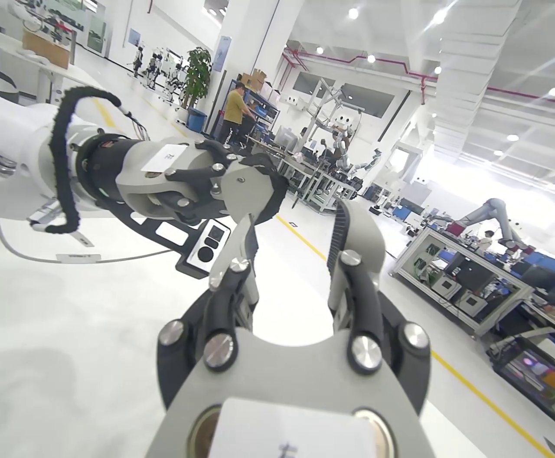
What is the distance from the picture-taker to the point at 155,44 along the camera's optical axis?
531.0 centimetres

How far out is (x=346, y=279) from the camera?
7.4 centimetres

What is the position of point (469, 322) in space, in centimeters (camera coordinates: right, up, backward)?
(219.8, -136.2, -242.2)

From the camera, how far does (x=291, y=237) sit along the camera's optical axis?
2574mm

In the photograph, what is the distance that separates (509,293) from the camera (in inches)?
93.04

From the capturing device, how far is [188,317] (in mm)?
70

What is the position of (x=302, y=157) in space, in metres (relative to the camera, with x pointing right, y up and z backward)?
(0.194, 1.269, -4.355)

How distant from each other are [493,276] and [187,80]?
278.22 inches

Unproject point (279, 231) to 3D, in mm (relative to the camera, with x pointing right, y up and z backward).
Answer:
(-193, -231, -2535)

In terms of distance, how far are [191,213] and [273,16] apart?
643.9cm

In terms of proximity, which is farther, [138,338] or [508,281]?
[508,281]

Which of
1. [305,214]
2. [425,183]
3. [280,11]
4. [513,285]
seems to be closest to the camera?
[513,285]

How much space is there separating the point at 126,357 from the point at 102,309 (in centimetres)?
8.8

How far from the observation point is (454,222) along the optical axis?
2.894m

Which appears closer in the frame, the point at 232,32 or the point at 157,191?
the point at 157,191

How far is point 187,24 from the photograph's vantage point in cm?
539.7

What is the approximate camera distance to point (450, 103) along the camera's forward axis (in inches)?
177.77

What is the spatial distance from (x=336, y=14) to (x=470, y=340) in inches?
270.63

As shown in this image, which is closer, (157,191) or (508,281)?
(157,191)

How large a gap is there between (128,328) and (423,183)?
7.344m

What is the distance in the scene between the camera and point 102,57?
5.112m

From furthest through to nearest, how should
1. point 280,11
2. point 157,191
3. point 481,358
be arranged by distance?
1. point 280,11
2. point 481,358
3. point 157,191

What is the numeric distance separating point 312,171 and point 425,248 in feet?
8.409
